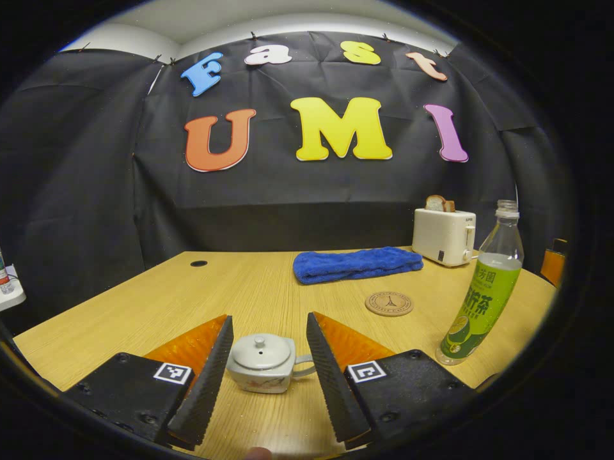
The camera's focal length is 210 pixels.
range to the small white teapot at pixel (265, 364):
4 in
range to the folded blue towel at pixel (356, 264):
17 in
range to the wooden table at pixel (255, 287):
15 in
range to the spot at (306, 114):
24 in
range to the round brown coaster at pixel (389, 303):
12 in
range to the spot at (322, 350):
4 in
